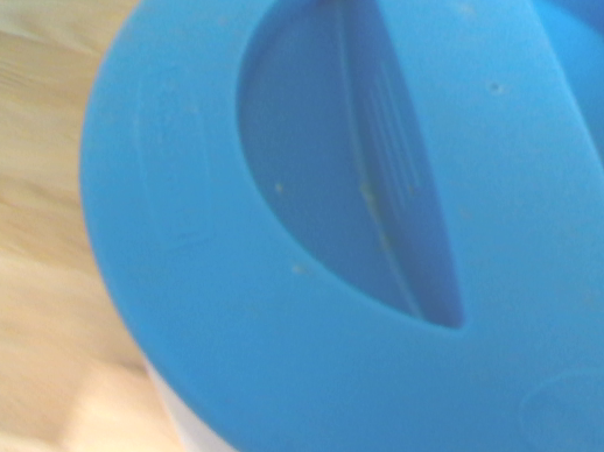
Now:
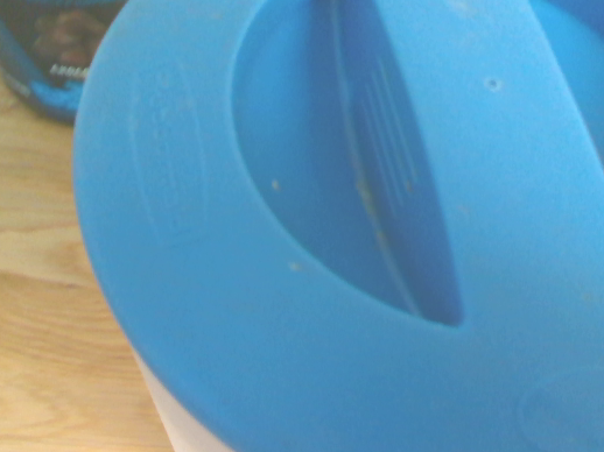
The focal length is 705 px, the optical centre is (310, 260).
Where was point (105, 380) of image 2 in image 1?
[57, 102]
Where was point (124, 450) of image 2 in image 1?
[66, 151]
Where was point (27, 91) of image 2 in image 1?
out of view
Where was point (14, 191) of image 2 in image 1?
out of view
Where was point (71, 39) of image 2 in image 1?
out of view
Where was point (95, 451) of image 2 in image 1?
[44, 149]
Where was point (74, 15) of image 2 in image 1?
out of view
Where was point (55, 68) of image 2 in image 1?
out of view
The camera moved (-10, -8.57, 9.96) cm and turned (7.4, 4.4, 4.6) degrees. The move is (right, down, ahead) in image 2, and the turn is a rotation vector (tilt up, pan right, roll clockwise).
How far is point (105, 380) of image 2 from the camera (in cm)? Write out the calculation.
Same point in image 1: (57, 102)
Lens distortion: small
With the camera's turn undone = (57, 102) rotated by (-7.4, -4.4, -4.6) degrees = (-9, 215)
Parallax in y = 215 − 380 = -165 px
Pixels from centre = 215 − 260 = -45 px
Depth = (focal length × move down − pixels from centre × move ahead) / parallax = (705 × (-8.57) − (-45) × 9.96) / (-165) = (-6041.85 − (-448.2)) / (-165) = -5593.65 / (-165) = 33.9 cm
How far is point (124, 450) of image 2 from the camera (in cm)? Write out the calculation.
Same point in image 1: (66, 151)
Lens distortion: small
With the camera's turn undone = (66, 151) rotated by (-7.4, -4.4, -4.6) degrees = (2, 263)
Parallax in y = 263 − 450 = -187 px
Pixels from centre = 263 − 260 = 3 px
Depth = (focal length × move down − pixels from centre × move ahead) / parallax = (705 × (-8.57) − 3 × 9.96) / (-187) = (-6041.85 − 29.88) / (-187) = -6071.73 / (-187) = 32.5 cm
